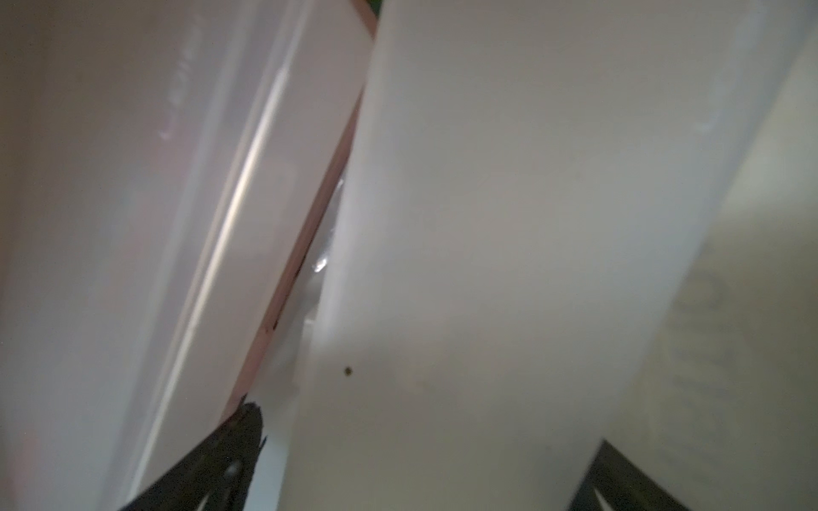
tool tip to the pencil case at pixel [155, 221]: 89 mm
